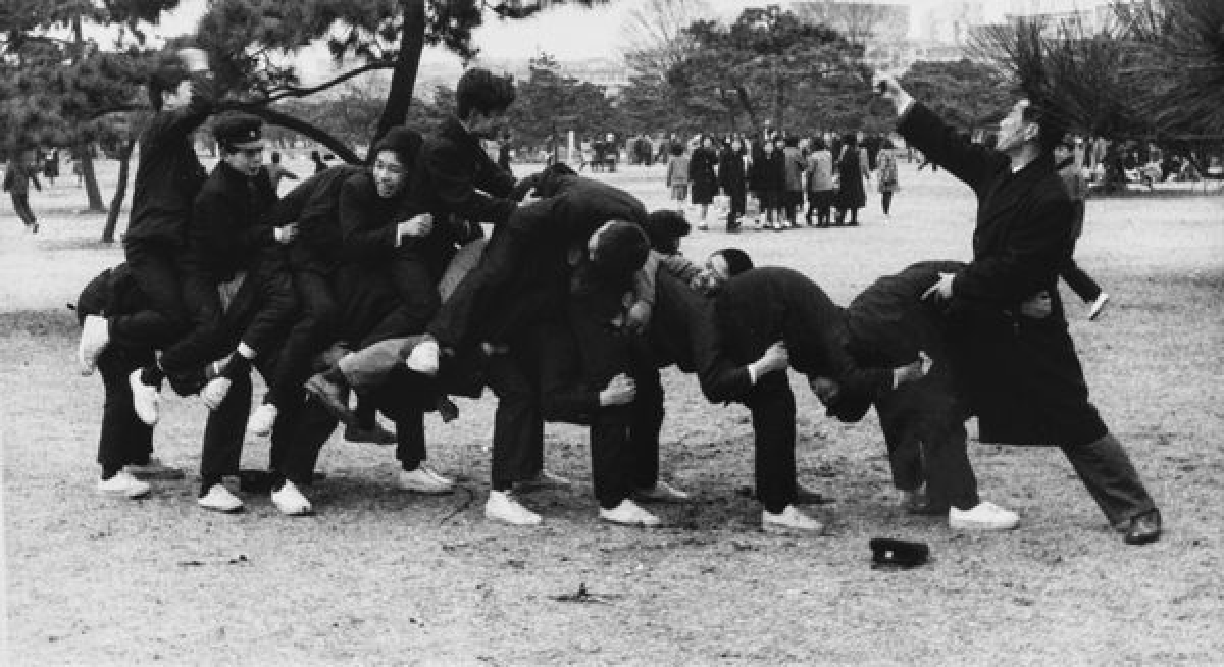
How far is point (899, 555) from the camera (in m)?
5.551
